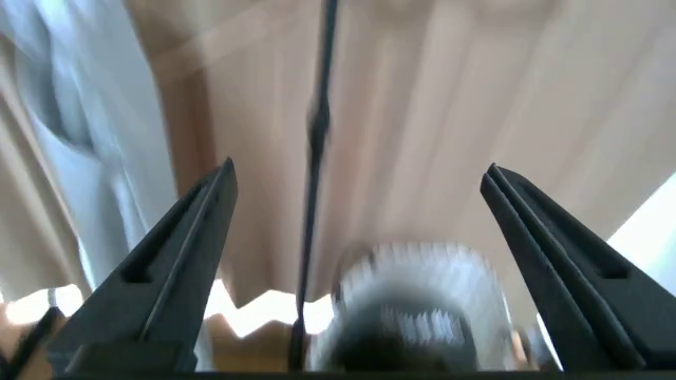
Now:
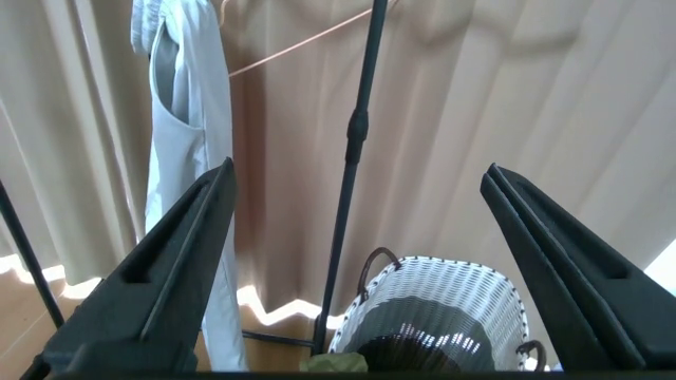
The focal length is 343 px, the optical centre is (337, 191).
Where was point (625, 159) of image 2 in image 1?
[600, 136]
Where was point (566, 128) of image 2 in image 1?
[543, 107]
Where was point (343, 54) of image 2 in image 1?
[298, 35]
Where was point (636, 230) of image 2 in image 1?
[605, 204]
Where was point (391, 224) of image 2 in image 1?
[363, 216]
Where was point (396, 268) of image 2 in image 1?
[371, 260]
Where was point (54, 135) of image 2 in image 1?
out of view
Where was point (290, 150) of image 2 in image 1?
[246, 146]
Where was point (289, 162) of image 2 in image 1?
[247, 158]
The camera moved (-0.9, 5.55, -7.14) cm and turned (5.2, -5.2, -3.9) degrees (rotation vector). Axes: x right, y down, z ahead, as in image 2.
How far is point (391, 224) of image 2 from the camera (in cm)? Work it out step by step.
In image 1: (363, 216)
Lens distortion: small
Without the rotation = (363, 216) rotated by (-5.2, 5.2, 3.9) degrees = (392, 251)
Disparity in y = 251 − 224 = 27 px
Pixels from centre = 251 − 191 = 60 px
Depth = (focal length × move down − pixels from centre × move ahead) ÷ disparity = (343 × 5.55 − 60 × (-7.14)) ÷ 27 = (1903.65 − (-428.4)) ÷ 27 = 2332.05 ÷ 27 = 86.4 cm
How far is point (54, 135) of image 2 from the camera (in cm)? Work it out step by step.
In image 1: out of view, so can't triangulate
Depth ≈ 77.1 cm
